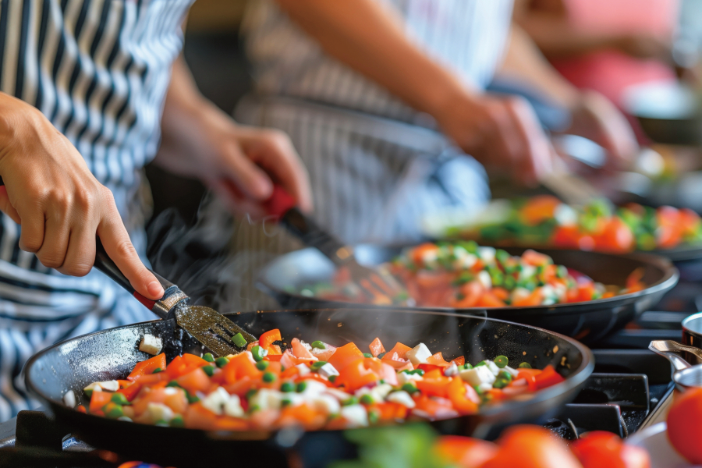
Input: Report the depth value at point <79, 299>. Measure in centimeters.
Output: 80
Input: Which of the two, the metal spatula located at <184, 312> or the frying pan rim located at <487, 413>, is further from the camera?
Output: metal spatula
Input: farther from camera: point <29, 48> or point <179, 324>?
Output: point <29, 48>
Input: How distant is the frying pan rim located at <487, 413> from the metal spatula located at <184, 312>? Measure in centimeters.
Output: 22
Input: Tell me the distance from the camera to point <322, 323>. Measure in centimeters.
Output: 64
